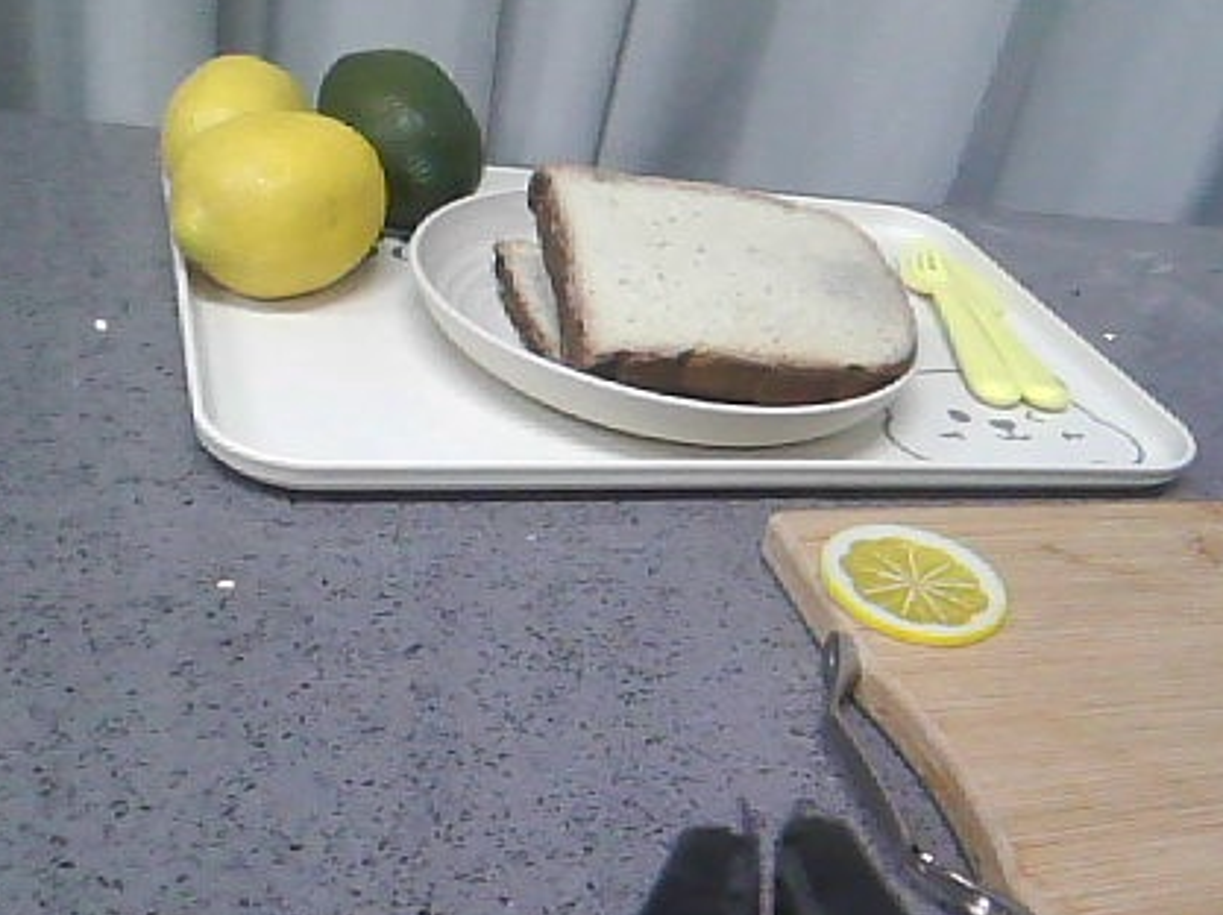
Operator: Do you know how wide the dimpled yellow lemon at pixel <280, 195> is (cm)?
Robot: 7.3 centimetres.
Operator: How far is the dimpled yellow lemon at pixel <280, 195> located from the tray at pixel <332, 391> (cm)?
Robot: 7.4 centimetres.
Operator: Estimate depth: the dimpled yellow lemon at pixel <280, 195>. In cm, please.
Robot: 49.8 centimetres.
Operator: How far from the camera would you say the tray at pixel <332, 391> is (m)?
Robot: 0.485 metres.
